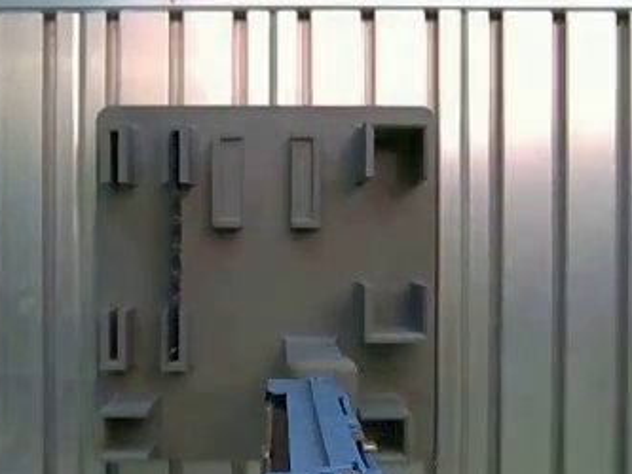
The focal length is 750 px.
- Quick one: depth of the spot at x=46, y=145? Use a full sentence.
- The spot at x=46, y=145 sits 46.0 centimetres from the camera.
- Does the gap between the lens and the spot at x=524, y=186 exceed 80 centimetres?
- no
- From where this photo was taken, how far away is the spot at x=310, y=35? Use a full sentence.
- The z-distance from the camera to the spot at x=310, y=35 is 47.0 centimetres.
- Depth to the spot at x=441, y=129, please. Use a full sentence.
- The image puts the spot at x=441, y=129 at a depth of 47.1 centimetres.
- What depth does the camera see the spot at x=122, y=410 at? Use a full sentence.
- Measured from the camera, the spot at x=122, y=410 is 42.1 centimetres away.
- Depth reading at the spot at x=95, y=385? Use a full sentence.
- In camera coordinates, the spot at x=95, y=385 has a depth of 45.2 centimetres.
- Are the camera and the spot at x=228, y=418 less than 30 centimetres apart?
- no
